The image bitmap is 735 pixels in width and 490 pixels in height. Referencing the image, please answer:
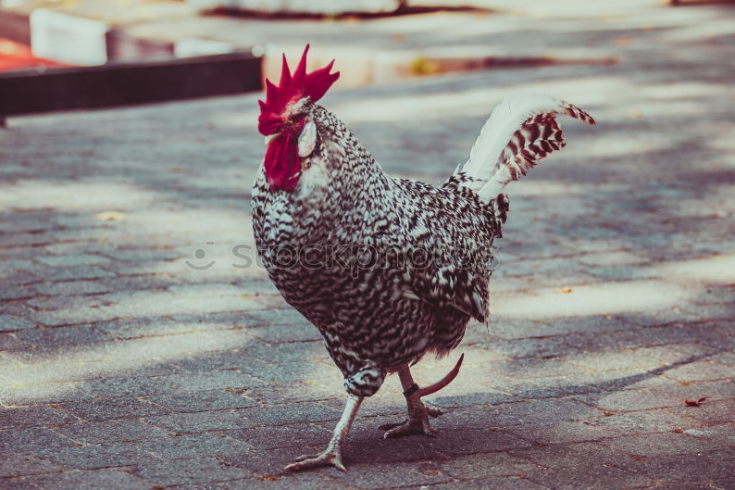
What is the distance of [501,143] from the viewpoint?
14.9ft

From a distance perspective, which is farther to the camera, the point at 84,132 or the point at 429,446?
the point at 84,132

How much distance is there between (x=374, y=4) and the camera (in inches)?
659

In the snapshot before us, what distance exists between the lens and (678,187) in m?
7.88

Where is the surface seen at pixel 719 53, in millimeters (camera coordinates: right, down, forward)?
(4078, -2219, 12878)

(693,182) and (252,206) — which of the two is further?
(693,182)

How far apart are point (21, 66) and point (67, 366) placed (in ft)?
40.7

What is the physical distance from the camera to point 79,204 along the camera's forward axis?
742cm

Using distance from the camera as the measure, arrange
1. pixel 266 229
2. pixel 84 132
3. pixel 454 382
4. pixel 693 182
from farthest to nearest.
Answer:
1. pixel 84 132
2. pixel 693 182
3. pixel 454 382
4. pixel 266 229

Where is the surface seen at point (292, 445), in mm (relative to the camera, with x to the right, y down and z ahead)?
(-274, 736, 4037)

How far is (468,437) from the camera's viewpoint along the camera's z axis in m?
4.13

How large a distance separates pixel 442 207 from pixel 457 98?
6.94m

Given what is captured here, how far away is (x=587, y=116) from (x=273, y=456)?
188cm

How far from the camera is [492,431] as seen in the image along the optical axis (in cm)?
419

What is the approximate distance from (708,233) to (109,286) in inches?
142

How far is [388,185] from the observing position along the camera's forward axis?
3857 millimetres

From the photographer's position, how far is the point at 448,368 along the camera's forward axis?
4929mm

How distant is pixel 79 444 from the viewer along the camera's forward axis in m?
3.97

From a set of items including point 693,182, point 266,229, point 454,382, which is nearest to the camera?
point 266,229

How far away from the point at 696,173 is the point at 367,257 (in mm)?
5225

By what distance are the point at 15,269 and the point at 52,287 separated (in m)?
0.43

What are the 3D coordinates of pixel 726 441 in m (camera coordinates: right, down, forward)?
(1.31, 0.72, 4.05)

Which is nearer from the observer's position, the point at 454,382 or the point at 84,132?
the point at 454,382
